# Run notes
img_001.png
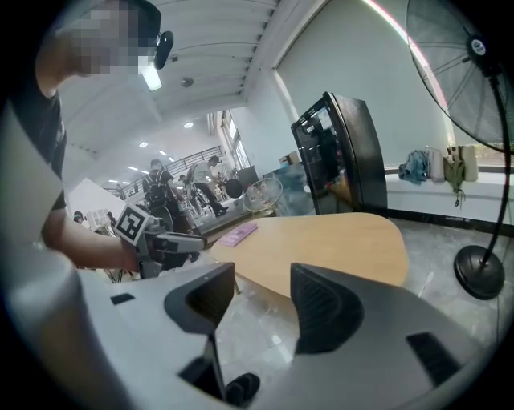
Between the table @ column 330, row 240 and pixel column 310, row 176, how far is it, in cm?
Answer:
Roughly 52 centimetres.
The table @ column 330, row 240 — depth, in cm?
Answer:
Looks like 43 centimetres.
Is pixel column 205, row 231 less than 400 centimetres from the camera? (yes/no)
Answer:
Yes
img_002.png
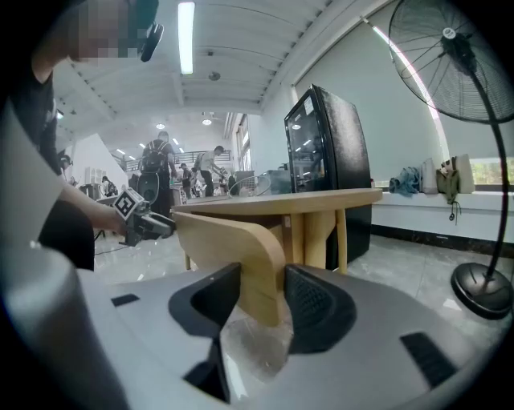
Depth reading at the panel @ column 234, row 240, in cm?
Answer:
11 centimetres.
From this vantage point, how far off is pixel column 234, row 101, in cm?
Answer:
247 centimetres, roughly.
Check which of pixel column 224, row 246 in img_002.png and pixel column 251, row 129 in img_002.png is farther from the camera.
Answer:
It would be pixel column 251, row 129 in img_002.png.
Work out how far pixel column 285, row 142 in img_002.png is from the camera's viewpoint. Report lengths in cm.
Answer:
Roughly 211 centimetres.
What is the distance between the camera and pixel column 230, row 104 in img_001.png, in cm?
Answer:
The camera is 234 centimetres from pixel column 230, row 104 in img_001.png.
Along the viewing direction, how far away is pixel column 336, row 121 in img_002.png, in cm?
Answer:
52 centimetres.
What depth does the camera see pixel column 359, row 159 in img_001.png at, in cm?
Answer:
The camera is 49 centimetres from pixel column 359, row 159 in img_001.png.
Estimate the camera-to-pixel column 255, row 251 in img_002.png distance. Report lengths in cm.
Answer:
It's about 9 centimetres away.
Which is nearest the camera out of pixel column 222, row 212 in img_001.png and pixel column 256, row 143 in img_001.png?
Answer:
Pixel column 222, row 212 in img_001.png, it seems.
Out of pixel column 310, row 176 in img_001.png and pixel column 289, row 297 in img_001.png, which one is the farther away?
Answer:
Pixel column 310, row 176 in img_001.png is more distant.
